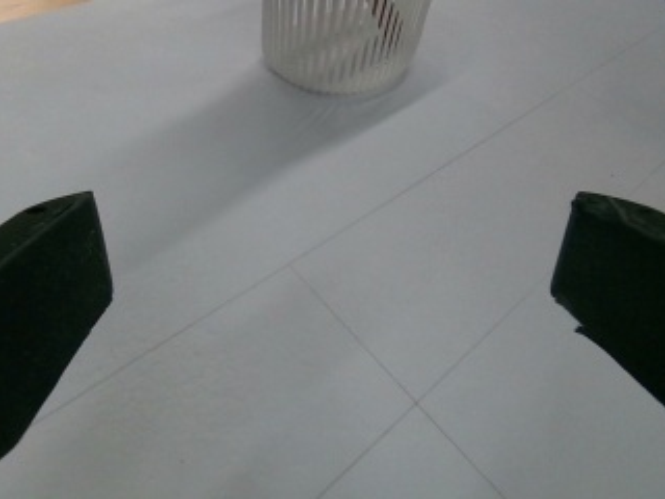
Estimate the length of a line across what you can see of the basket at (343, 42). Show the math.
True size ≈ 11.1 cm
Edges: (262, 47), (416, 47)
Size in pixels = 416 − 262 = 154 px
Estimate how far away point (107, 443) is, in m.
0.181
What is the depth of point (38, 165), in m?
0.262
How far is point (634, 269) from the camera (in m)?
0.073
